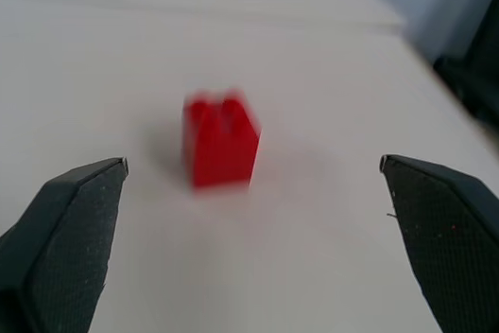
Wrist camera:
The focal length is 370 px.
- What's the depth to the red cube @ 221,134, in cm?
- 16.9 cm
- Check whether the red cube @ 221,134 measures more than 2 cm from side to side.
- Yes
